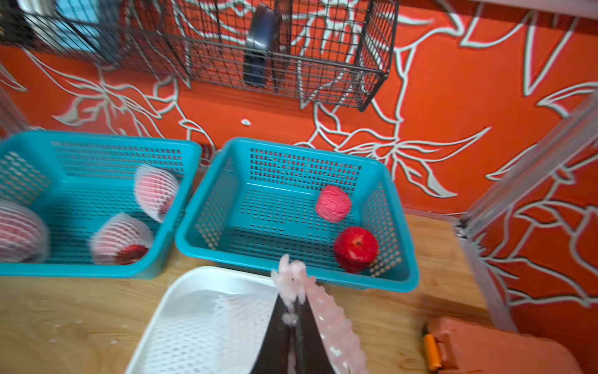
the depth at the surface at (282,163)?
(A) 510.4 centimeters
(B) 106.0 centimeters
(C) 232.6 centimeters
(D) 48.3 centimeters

D

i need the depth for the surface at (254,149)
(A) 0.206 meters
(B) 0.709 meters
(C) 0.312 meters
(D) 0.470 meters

D

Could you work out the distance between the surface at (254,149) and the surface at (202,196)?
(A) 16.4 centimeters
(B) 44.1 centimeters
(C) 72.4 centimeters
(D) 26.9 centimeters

A

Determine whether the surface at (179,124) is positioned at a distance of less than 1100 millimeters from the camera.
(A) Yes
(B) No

A

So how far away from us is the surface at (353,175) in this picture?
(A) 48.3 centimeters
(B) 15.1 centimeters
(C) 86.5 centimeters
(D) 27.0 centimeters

A

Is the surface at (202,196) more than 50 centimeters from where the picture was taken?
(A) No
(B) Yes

A

